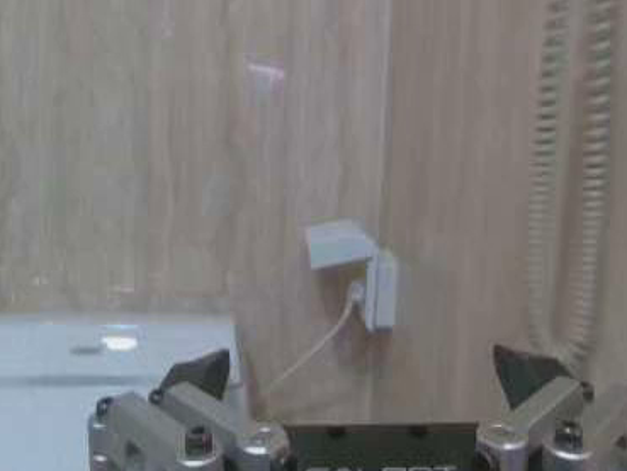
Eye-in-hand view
The real-world distance between the spot at pixel (x=386, y=237) and the spot at pixel (x=34, y=199) is approximately 536 mm.
The spot at pixel (x=386, y=237) has a depth from the camera of 858 mm.
The vector from the spot at pixel (x=347, y=17) to the spot at pixel (x=19, y=77) has a length of 497 mm.
The actual distance between the spot at pixel (x=349, y=50) and the spot at pixel (x=461, y=96) is close to 333 mm.
Seen from the camera, the spot at pixel (x=213, y=269) lies at a depth of 894 mm.
The range from the camera to the spot at pixel (x=19, y=77) is 829 mm.
When the spot at pixel (x=34, y=199) and the spot at pixel (x=461, y=96) are compared by distance to the camera, the closer is the spot at pixel (x=461, y=96).
